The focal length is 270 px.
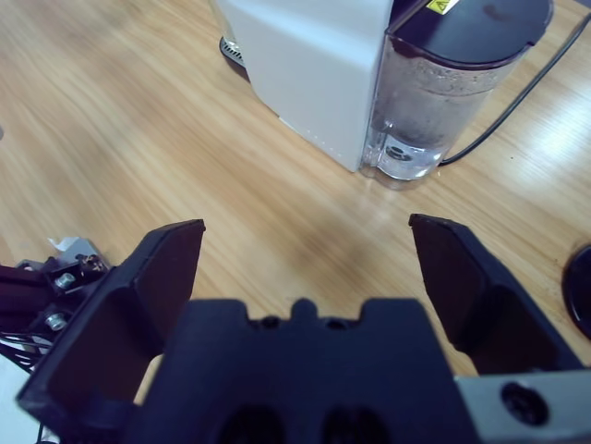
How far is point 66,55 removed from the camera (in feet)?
1.416

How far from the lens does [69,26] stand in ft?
1.484

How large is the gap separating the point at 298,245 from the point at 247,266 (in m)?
0.061

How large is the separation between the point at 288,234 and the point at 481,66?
0.218 m

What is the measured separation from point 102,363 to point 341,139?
26.5 centimetres

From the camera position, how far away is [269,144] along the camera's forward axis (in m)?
0.345

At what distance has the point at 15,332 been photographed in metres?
0.245

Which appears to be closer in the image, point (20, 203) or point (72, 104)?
point (20, 203)

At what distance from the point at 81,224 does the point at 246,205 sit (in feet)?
0.688

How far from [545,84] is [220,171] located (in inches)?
16.40

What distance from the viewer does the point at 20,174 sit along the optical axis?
37.1 cm

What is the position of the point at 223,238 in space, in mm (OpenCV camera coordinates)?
(-91, 3, 316)

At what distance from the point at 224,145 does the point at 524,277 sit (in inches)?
14.42

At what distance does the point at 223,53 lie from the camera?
14.77 inches

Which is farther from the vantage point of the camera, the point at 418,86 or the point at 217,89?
the point at 217,89

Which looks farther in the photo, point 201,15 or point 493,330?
point 201,15

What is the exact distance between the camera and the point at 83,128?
383mm

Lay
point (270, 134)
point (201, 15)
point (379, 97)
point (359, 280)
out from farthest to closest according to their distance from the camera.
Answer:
point (201, 15)
point (270, 134)
point (359, 280)
point (379, 97)

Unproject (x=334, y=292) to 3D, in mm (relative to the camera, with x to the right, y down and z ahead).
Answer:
(33, 60, 286)

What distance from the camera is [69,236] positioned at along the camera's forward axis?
0.336m

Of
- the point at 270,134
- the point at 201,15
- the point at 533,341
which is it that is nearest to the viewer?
the point at 533,341

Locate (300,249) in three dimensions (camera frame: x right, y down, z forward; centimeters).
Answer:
(-0.3, 1.5, 30.3)

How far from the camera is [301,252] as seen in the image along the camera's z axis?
0.302 metres
